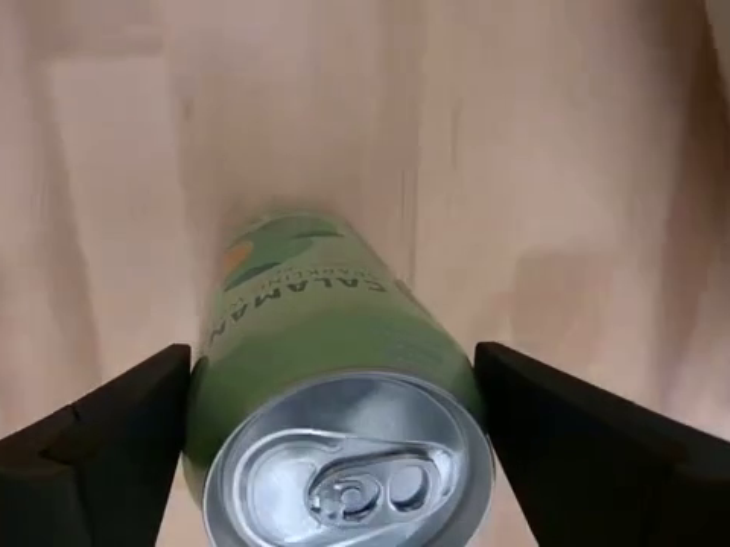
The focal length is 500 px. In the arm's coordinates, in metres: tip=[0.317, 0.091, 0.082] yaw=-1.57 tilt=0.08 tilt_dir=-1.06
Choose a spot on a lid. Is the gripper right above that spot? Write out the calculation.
Lid: at (341, 471)
Where the gripper would land: (344, 360)
Offset right in the picture ≈ -0.004 m
Offset up in the picture ≈ -0.009 m
Picture right, in the arm's axes = (cos(yaw), sin(yaw)) = (cos(-1.57), sin(-1.57)) = (0.001, -1.000)
Picture up, in the arm's axes = (-sin(yaw), cos(yaw)) = (1.000, 0.001)
Move = offset right * picture right + offset up * picture up = -0.004 * (0.001, -1.000) + (-0.009) * (1.000, 0.001) = (-0.009, 0.004) m
New position = tip + move = (0.317, 0.091) + (-0.009, 0.004) = (0.308, 0.095) m
Distance to move = sqrt((-0.009)^2 + 0.004^2) = 0.010 m
Lined up (within 0.02 m)? 0.010 < 0.02, so yes
